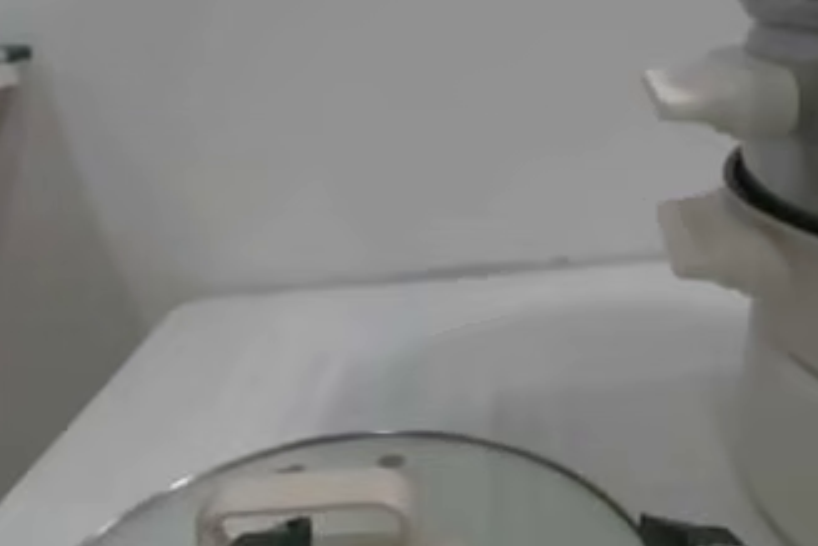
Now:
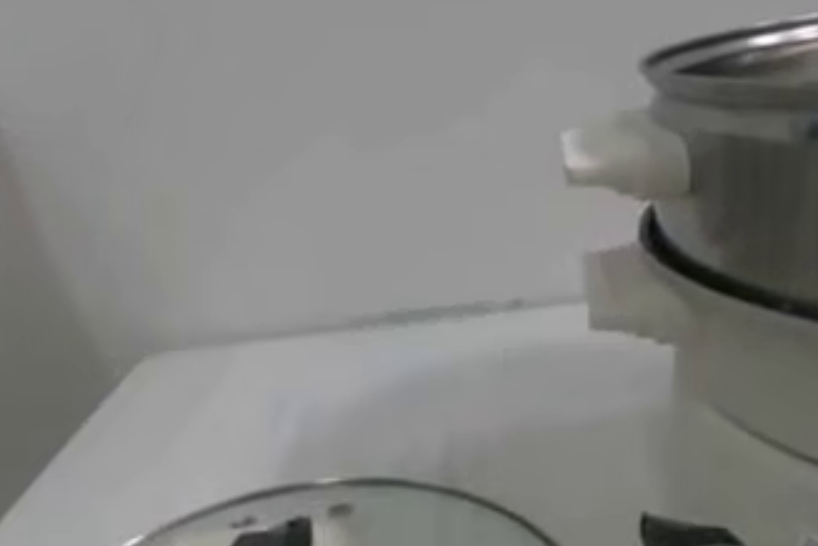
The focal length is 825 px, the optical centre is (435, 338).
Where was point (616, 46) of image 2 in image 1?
out of view
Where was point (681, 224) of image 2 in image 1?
[778, 164]
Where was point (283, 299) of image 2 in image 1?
[324, 248]
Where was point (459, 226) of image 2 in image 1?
[508, 178]
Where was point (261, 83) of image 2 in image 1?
[309, 22]
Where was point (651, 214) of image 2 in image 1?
[738, 158]
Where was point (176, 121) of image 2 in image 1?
[220, 59]
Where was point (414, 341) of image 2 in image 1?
[457, 296]
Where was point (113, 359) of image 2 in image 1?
[148, 304]
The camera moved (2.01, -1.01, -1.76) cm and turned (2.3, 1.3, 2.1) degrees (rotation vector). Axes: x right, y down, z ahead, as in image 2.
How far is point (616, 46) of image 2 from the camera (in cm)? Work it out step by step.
In image 1: out of view, so can't triangulate
Depth ~ 62.3 cm
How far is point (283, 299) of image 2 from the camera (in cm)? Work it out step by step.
In image 1: (324, 248)
Lens distortion: small
Corrected for the turn = (324, 248) rotated by (-2.3, -1.3, -2.1) degrees = (303, 286)
Parallax in x = 303 - 283 = 20 px
Pixels from centre = 303 - 435 = -132 px
Depth = (focal length * move right - pixels from centre * move ahead) / parallax = (825 * 2.01 - (-132) * (-1.76)) / 20 = (1658.25 - 232.32) / 20 = 1425.93 / 20 = 71.3 cm
